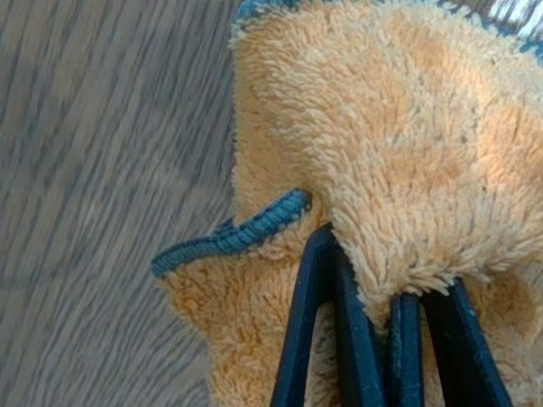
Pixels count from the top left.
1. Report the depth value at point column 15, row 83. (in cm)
It's about 28 centimeters away.
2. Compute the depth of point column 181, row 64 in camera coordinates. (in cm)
27 centimeters or so.
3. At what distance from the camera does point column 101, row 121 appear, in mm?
282 millimeters from the camera.
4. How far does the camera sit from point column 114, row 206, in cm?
Somewhere near 29 centimeters.
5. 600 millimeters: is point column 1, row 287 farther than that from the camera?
no
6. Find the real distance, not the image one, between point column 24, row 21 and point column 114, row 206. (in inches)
Around 3 inches.
